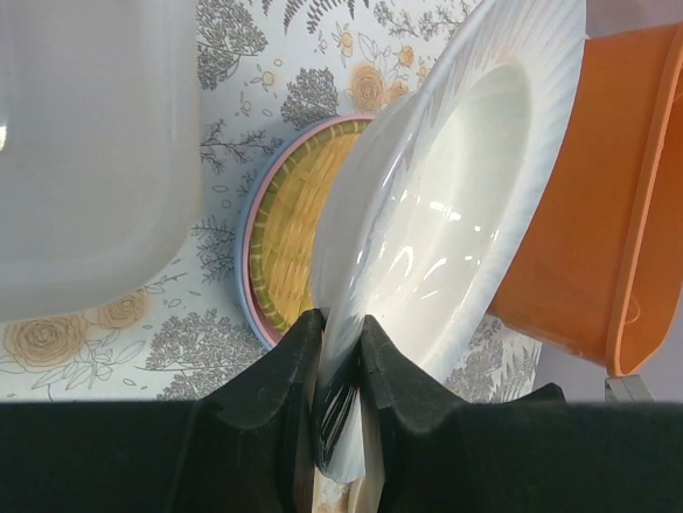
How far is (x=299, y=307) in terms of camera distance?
0.343 metres

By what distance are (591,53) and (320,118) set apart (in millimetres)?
316

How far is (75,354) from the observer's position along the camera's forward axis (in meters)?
0.264

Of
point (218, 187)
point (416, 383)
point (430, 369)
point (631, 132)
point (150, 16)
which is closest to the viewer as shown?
point (416, 383)

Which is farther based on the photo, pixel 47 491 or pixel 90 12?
pixel 90 12

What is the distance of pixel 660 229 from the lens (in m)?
0.634

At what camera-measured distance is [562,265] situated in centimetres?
49.1

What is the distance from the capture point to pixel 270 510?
62 mm

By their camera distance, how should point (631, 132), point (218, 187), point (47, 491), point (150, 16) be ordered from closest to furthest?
point (47, 491) → point (150, 16) → point (218, 187) → point (631, 132)

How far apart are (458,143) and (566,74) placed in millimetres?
49

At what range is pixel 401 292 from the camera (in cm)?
21.7

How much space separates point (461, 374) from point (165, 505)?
0.602 m

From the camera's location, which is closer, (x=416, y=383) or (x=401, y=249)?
(x=416, y=383)

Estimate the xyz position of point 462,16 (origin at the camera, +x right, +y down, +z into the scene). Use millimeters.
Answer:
(119, -233, 447)

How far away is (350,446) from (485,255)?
12.3 centimetres

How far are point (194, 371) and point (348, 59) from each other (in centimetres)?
26.1

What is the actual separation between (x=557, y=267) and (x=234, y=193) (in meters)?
0.362

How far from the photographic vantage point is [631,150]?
16.79 inches

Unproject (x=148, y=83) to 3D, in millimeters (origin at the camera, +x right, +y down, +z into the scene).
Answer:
(-65, -59, 156)

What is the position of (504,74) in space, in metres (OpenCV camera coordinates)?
(0.058, -0.065, 0.163)

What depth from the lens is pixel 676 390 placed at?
0.672 m

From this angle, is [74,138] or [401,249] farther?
[74,138]

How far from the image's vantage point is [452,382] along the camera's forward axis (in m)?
0.578
